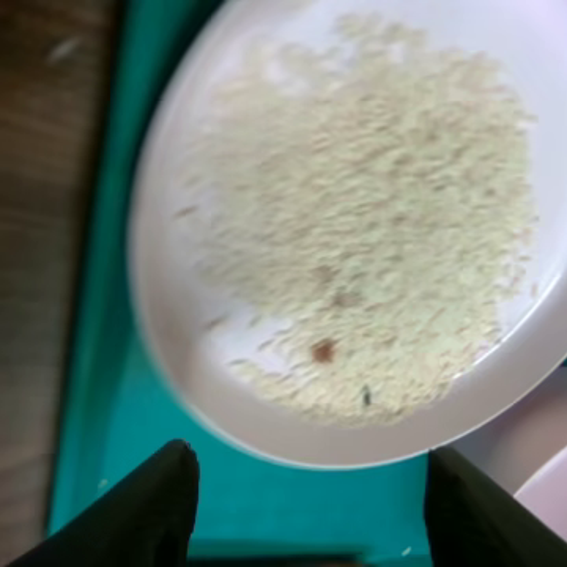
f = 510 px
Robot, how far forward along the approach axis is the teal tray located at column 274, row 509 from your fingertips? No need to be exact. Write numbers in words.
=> nine centimetres
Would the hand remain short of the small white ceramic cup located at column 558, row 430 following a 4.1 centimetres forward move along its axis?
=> yes
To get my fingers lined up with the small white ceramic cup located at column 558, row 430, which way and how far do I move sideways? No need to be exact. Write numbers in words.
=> right by ten centimetres
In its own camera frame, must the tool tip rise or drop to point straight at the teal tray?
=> down
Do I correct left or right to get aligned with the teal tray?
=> left
